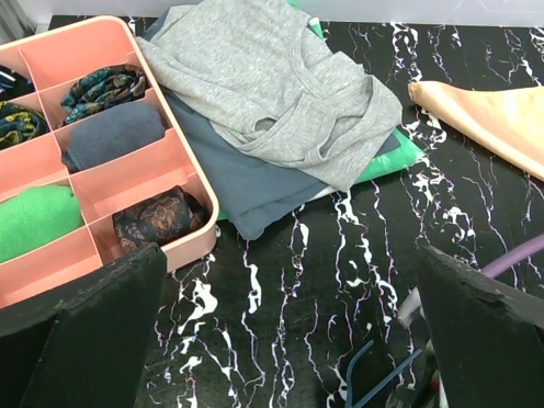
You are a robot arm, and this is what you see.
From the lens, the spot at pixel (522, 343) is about 3.2 inches away.
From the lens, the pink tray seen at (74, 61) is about 21.0 inches away.
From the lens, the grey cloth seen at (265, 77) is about 20.4 inches away.
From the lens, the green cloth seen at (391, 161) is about 19.4 inches away.
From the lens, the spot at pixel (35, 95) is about 18.9 inches away.
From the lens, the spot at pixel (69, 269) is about 17.9 inches away.
